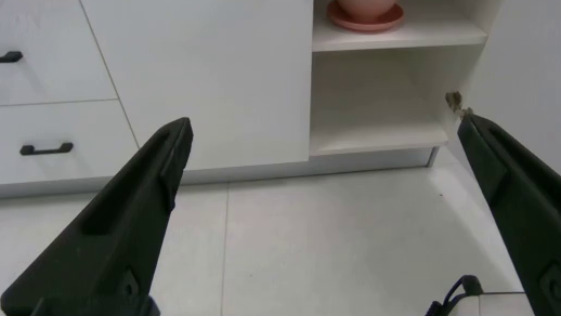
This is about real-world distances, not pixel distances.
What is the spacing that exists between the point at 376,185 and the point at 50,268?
0.929 m

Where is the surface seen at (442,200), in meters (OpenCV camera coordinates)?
(0.425, 0.113, 0.903)

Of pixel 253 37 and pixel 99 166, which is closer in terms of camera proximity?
pixel 253 37

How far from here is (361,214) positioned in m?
0.884

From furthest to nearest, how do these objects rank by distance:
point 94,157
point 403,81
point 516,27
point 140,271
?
point 403,81 > point 94,157 > point 516,27 > point 140,271

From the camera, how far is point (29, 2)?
608 millimetres

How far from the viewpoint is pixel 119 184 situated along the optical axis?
0.093 m

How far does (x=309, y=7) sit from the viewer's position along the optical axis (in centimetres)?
62.0

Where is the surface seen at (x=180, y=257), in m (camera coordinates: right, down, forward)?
(-0.226, 0.225, 0.825)

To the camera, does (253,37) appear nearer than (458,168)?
Yes

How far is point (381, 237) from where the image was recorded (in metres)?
0.835

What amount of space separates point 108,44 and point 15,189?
1.823 ft

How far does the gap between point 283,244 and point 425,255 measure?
328 millimetres

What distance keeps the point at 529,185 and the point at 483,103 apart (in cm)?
77.1

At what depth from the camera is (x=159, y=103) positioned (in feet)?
2.426

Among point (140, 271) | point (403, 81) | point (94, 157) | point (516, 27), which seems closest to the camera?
point (140, 271)

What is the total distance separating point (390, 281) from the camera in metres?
0.755

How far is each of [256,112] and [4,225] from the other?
69.6cm

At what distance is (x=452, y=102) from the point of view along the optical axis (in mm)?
847

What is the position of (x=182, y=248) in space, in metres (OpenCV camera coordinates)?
(-0.225, 0.210, 0.841)

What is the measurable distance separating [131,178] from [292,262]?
0.745 metres

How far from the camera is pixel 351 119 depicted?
962 mm

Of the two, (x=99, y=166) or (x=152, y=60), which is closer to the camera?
(x=152, y=60)
